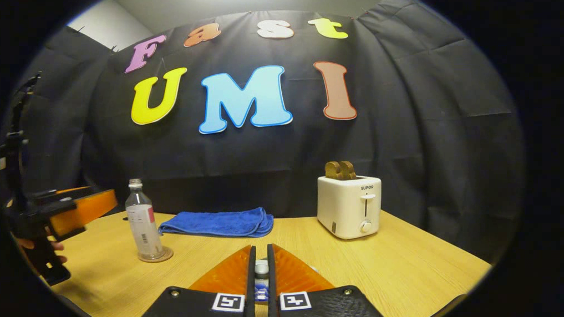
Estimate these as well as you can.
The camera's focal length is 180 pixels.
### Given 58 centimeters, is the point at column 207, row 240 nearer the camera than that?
Yes

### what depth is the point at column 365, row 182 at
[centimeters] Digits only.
37.4

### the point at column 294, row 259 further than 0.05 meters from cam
Yes

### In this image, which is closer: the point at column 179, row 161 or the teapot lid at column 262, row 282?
teapot lid at column 262, row 282

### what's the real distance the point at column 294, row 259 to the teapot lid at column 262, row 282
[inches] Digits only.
1.3

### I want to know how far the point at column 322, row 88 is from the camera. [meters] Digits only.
0.653

